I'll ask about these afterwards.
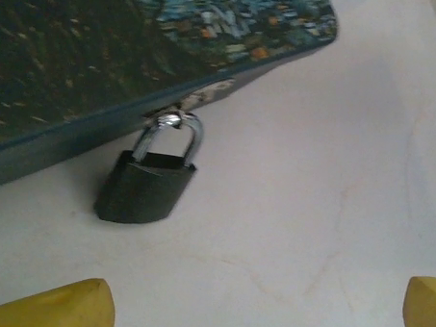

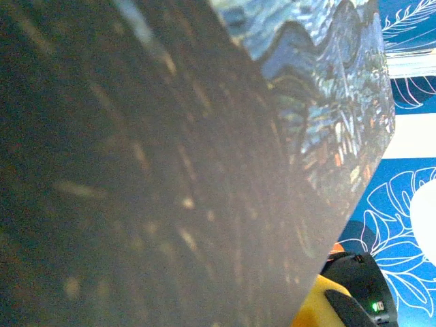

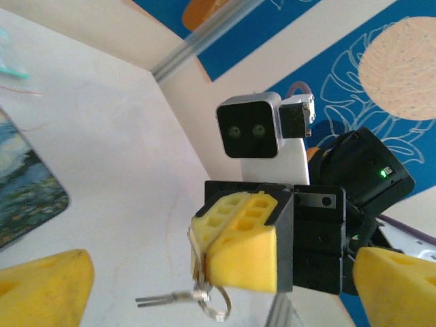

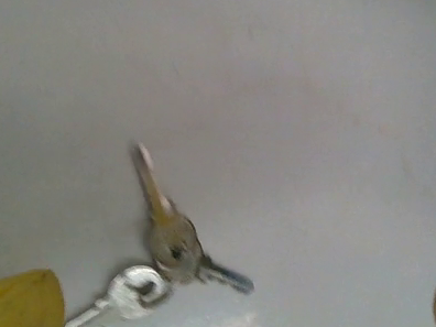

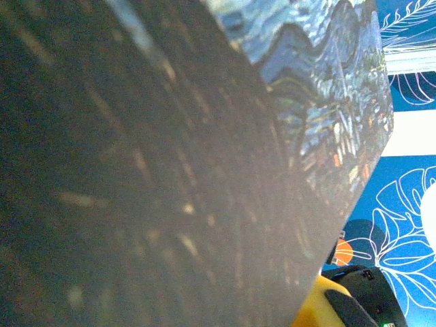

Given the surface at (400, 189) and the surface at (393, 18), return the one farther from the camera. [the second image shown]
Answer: the surface at (400, 189)
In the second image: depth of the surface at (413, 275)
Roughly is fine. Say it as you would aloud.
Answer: sixty centimetres
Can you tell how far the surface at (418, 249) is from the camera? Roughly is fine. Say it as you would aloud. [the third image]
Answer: twenty-eight centimetres
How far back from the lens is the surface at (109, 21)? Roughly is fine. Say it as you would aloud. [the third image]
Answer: fifty-six centimetres
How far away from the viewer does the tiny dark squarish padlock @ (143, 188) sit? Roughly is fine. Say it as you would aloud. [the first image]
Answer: fourteen centimetres
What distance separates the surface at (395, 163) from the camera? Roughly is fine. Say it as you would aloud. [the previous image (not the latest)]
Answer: nineteen centimetres
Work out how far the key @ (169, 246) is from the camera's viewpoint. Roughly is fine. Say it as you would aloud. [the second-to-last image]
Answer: fourteen centimetres
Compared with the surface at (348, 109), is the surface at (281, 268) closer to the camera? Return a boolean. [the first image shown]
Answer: true
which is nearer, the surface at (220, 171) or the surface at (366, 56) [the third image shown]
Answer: the surface at (366, 56)
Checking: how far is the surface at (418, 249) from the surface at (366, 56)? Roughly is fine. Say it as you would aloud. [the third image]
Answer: fifty-three centimetres
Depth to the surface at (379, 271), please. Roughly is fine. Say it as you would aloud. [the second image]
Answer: twenty-three centimetres
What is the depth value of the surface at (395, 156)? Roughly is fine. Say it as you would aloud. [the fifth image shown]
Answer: sixty-four centimetres
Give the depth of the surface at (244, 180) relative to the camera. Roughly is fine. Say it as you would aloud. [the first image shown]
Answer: twenty-one centimetres
